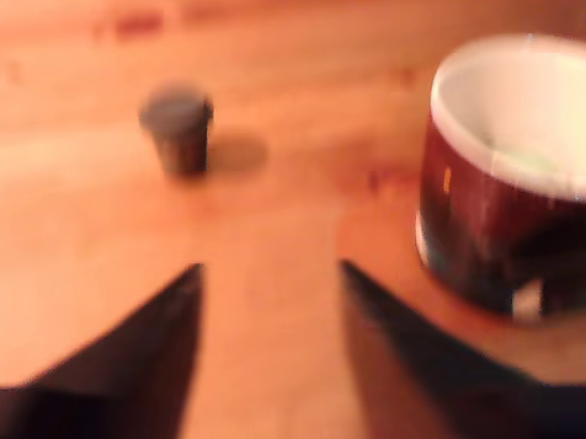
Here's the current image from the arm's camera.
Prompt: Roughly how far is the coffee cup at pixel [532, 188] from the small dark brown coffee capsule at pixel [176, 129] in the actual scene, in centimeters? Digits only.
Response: 14.7

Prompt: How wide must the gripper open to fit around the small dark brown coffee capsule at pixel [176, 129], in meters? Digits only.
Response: 0.029

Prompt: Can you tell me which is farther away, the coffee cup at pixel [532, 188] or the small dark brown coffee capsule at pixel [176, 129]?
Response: small dark brown coffee capsule

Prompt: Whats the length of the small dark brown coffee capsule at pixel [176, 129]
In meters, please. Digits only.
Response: 0.047

